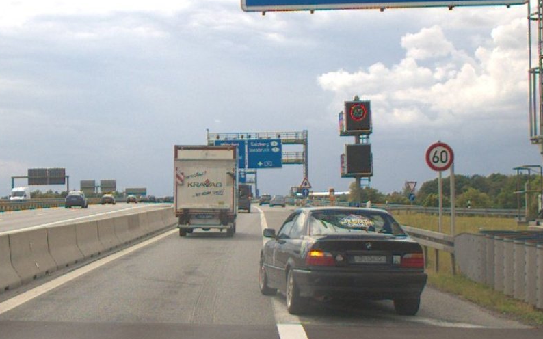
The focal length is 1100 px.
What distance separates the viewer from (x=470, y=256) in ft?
63.7

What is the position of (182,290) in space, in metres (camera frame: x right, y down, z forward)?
(-1.39, 1.82, 17.39)

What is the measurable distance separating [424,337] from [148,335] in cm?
297

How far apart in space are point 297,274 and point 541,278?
3.30 meters

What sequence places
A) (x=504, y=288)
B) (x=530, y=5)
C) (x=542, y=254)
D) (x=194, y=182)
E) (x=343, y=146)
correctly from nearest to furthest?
(x=542, y=254) < (x=504, y=288) < (x=530, y=5) < (x=194, y=182) < (x=343, y=146)

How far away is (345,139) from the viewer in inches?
2437

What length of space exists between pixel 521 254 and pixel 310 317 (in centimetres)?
378

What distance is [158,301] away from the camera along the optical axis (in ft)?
51.4

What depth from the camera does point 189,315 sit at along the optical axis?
1390cm

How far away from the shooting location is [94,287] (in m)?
17.8

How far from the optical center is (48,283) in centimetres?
1835

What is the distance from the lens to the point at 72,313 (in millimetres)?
13983

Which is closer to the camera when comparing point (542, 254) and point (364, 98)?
point (542, 254)

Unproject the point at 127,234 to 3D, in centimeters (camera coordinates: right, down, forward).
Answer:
(-448, 193, 3422)

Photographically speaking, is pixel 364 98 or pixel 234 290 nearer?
pixel 234 290

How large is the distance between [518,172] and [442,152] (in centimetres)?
551

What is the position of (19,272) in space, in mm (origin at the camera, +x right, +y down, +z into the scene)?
(-4212, 1649, 18159)

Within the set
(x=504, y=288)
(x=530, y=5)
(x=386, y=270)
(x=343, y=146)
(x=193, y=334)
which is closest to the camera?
(x=193, y=334)

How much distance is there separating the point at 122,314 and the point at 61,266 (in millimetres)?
8267

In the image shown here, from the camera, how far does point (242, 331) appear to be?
12302 millimetres

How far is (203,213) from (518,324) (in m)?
25.4

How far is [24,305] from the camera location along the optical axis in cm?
1476

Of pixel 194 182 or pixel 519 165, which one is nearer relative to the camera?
pixel 519 165
